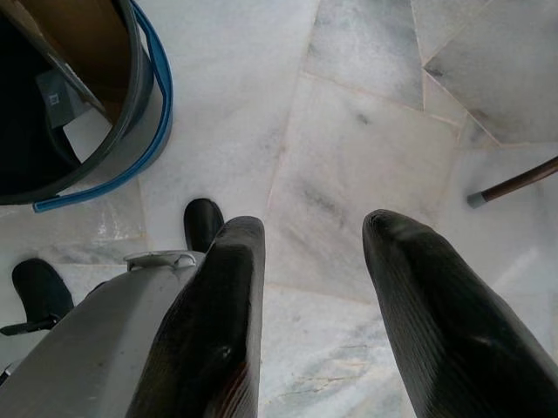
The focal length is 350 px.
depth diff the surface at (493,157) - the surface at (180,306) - 62.6 centimetres.
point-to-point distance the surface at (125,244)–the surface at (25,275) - 17.0 centimetres.
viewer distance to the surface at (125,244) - 63.1 centimetres.
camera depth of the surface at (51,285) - 60.5 centimetres.
